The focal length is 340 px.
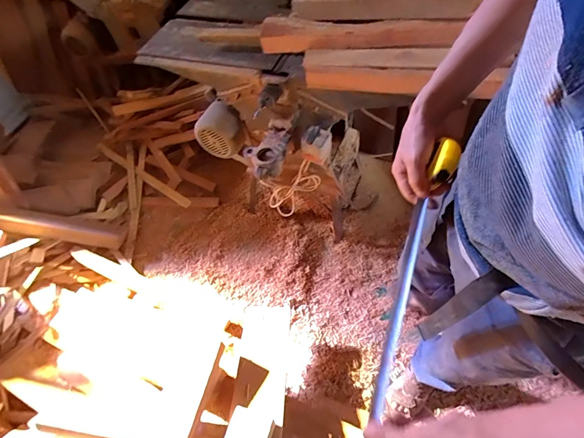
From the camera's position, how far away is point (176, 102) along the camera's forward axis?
1.750 m

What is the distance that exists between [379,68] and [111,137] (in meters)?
1.506

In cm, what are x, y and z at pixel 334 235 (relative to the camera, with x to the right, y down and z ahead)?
(18.1, 6.9, 141.6)

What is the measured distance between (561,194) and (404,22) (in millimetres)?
713

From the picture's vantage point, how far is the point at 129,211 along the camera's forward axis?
65.65 inches

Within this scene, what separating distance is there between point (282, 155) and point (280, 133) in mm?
74

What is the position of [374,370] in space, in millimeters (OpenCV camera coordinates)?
(273, 502, 1113)

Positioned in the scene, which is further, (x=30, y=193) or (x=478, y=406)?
(x=30, y=193)

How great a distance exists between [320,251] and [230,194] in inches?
21.17

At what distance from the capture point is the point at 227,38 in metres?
1.055

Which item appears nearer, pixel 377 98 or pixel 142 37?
pixel 377 98

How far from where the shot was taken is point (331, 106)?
931 millimetres

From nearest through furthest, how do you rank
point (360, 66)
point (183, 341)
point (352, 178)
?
1. point (360, 66)
2. point (183, 341)
3. point (352, 178)

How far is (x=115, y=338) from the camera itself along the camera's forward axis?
1.297 m

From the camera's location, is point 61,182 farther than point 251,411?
Yes

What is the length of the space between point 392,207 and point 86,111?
1.732 metres

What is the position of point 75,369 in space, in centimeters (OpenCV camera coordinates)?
(-76.5, 53.1, 119.3)

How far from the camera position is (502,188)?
1.079 ft

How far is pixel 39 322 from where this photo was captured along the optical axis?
129.1 centimetres

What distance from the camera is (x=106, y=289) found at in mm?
1419

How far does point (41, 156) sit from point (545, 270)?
7.445ft

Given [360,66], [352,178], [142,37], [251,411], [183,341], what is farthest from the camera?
[142,37]

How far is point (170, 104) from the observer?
5.731ft
